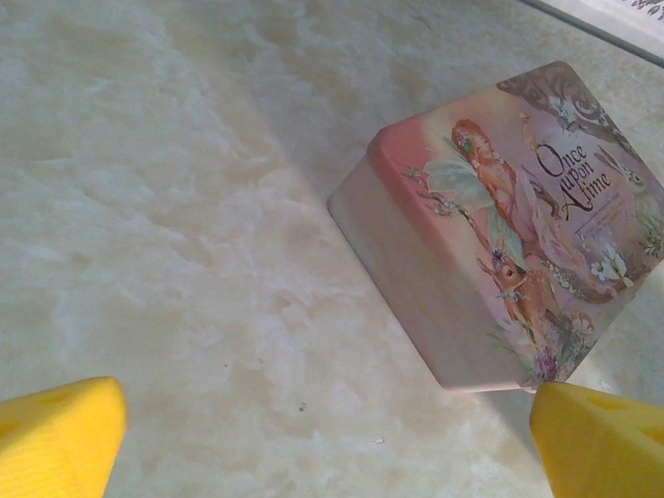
Looking at the point at column 88, row 430 and the pink tin box located at column 498, row 229, the camera sits closer to the point at column 88, row 430.
Seen from the camera, the point at column 472, row 172 lies at a depth of 10.1 inches.
By my estimate, the point at column 140, row 68 is 11.5 inches from the camera.
In camera coordinates, the point at column 584, row 283 has a depth of 10.4 inches.
The scene depth at the point at column 233, row 213 is 11.0 inches.
Looking through the camera, the point at column 510, row 215 is about 10.1 inches away.
